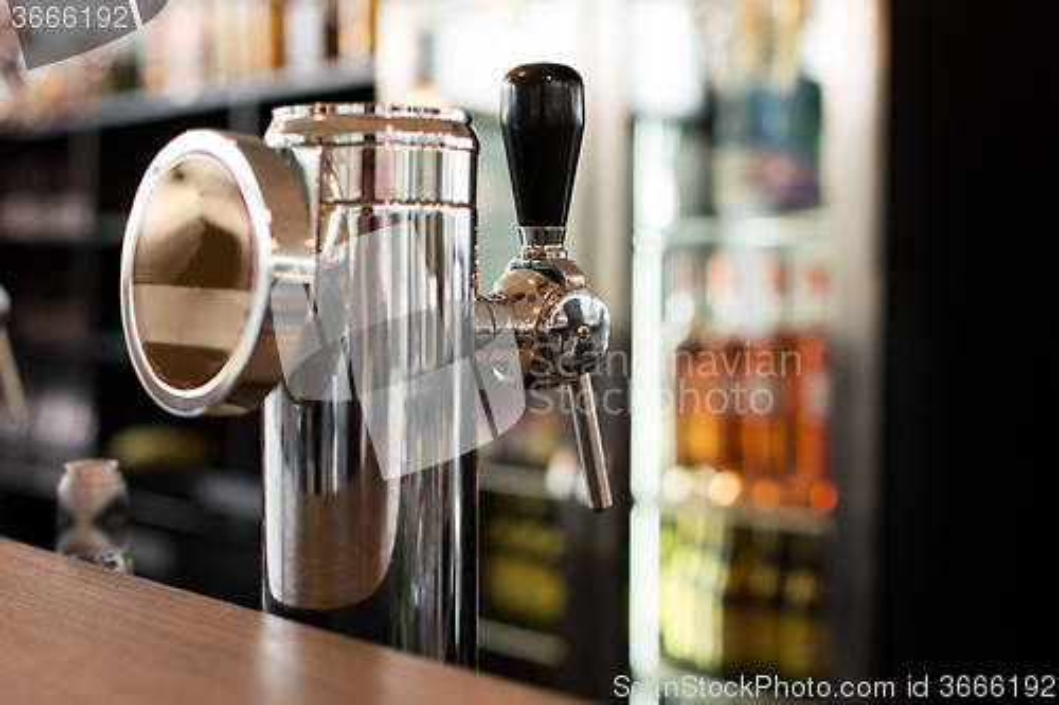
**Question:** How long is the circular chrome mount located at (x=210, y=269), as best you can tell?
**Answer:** 134 mm.

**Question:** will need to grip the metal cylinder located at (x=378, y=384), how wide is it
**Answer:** 96 mm.

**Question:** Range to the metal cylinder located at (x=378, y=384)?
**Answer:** 722 mm.

